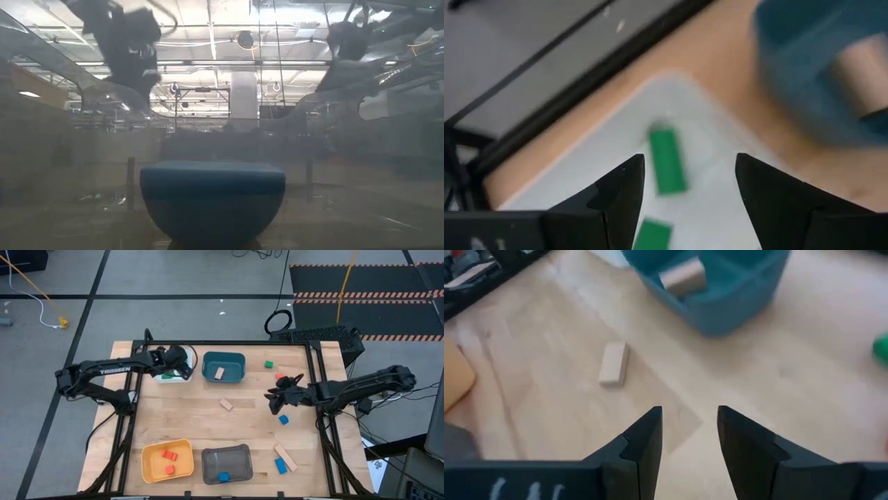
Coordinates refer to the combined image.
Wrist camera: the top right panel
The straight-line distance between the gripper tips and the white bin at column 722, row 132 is 0.130 meters.
